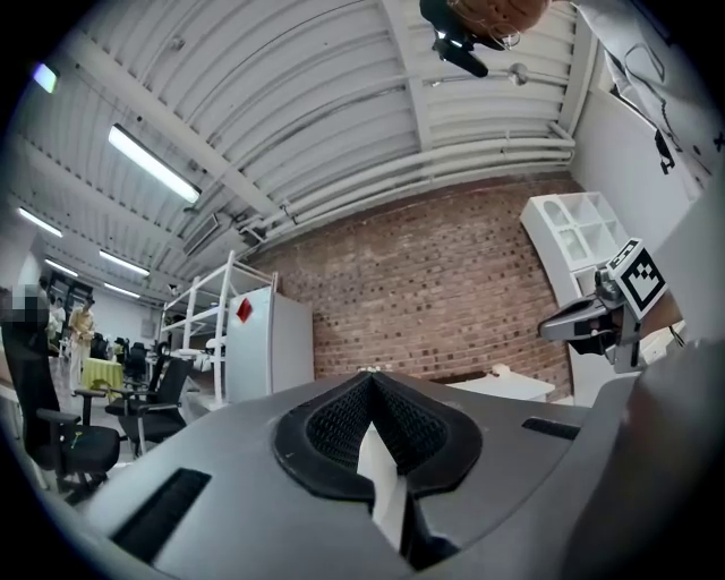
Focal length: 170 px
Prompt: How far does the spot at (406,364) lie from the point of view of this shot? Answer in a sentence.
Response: The spot at (406,364) appears at a camera distance of 1247 millimeters.

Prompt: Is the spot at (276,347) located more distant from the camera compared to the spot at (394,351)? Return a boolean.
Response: false

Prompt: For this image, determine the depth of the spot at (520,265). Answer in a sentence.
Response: The image puts the spot at (520,265) at a depth of 1151 millimeters.

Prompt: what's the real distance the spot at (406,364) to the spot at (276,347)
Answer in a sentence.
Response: Measured point to point, the spot at (406,364) and the spot at (276,347) are 954 millimeters apart.

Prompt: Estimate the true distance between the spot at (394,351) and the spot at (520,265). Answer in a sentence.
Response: The spot at (394,351) and the spot at (520,265) are 1275 millimeters apart.

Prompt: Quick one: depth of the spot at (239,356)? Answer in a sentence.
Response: The estimated depth of the spot at (239,356) from the camera is 1034 millimeters.

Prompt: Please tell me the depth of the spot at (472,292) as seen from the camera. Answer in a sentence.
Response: From the viewpoint of this photo, the spot at (472,292) is 1236 millimeters away.

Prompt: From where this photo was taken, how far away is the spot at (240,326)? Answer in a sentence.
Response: The spot at (240,326) is at a depth of 1106 millimeters.

